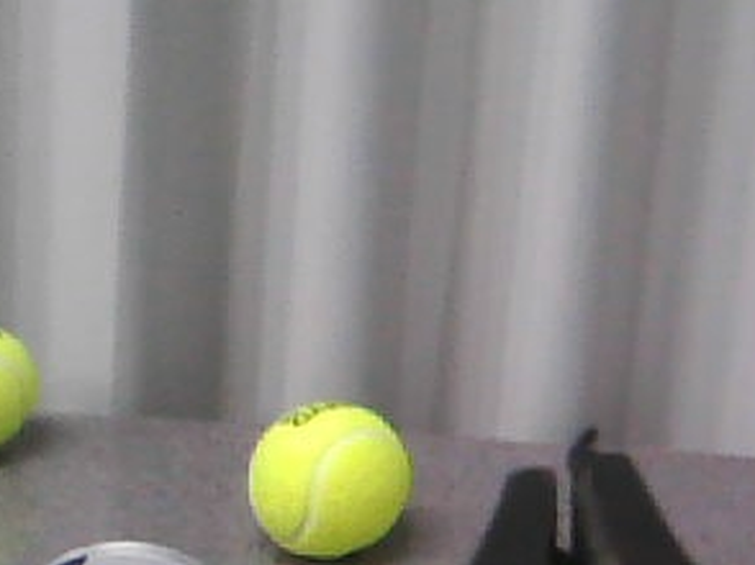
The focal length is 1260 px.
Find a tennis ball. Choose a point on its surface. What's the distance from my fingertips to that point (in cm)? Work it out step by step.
Where the fingertips would meet: pixel (581, 556), depth ~ 11.7 cm
Tennis ball: pixel (332, 476), depth ~ 52.9 cm
Ahead = object depth - fingertip depth = 52.9 - 11.7 = 41.2 cm
Right of the fingertips ~ -9.3 cm
Down from the fingertips ~ 8.0 cm
Straight-line distance = sqrt(ahead**2 + right**2 + down**2) = sqrt(41.2**2 + (-9.3)**2 + 8.0**2) = 43.0 cm
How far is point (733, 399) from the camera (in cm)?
72.9
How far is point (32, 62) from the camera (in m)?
0.68
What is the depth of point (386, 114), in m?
0.69
